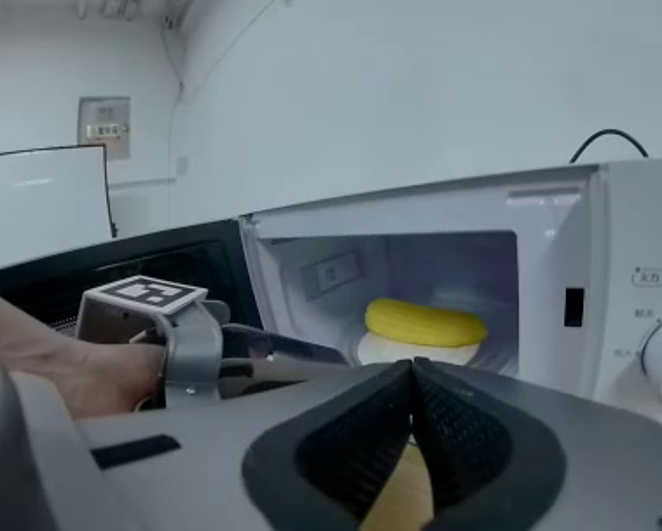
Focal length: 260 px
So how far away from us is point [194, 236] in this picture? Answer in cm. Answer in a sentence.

Seen from the camera, point [194, 236] lies at a depth of 27.6 centimeters.

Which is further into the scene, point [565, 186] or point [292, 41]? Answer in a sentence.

In this photo, of point [565, 186] and point [292, 41], the more distant one is point [292, 41].

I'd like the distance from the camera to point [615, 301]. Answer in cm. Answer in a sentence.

The camera is separated from point [615, 301] by 6.2 centimeters.

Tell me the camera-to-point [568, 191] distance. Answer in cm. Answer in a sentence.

The camera is separated from point [568, 191] by 8.2 centimeters.

